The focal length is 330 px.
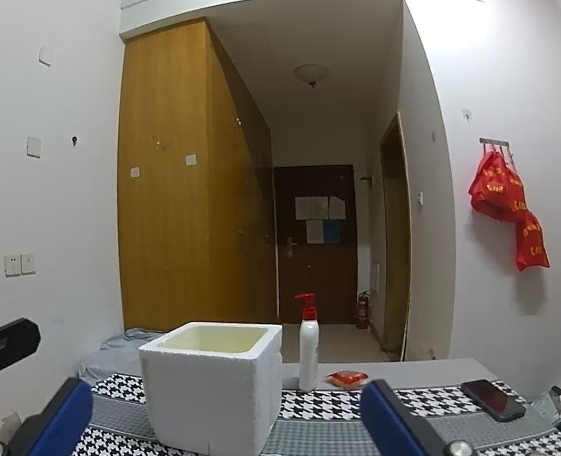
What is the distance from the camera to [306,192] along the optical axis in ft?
13.06

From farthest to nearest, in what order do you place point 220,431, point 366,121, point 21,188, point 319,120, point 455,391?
point 319,120 → point 366,121 → point 21,188 → point 455,391 → point 220,431

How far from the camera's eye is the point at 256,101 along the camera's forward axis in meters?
3.17

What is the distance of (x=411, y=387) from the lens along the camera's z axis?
0.56m

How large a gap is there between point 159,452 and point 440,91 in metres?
1.77

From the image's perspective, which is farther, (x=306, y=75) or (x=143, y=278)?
(x=306, y=75)

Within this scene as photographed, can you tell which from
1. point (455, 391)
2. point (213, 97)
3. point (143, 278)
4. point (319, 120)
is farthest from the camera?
point (319, 120)

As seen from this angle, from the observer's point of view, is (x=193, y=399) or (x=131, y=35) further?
(x=131, y=35)

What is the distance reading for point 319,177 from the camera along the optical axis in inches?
156.48

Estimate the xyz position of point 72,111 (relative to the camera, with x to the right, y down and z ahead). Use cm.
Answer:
(-98.5, -64.0, 130.2)

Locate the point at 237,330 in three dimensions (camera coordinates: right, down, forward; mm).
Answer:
(-67, 164, 498)

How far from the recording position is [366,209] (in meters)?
3.87

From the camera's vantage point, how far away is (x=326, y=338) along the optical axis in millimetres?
3261

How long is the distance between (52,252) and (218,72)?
4.800ft

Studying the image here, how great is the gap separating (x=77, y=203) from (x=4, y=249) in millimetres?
495

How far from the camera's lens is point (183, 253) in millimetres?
1613

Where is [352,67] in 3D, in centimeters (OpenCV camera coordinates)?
(63.8, -135.7, 243.6)

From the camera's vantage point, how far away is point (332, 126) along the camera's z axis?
396.1cm

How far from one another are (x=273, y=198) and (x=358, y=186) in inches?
41.55

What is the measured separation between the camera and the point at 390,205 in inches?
109.68

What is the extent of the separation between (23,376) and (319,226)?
346.1 centimetres

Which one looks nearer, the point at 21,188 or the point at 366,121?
the point at 21,188

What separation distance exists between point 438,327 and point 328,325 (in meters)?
2.39
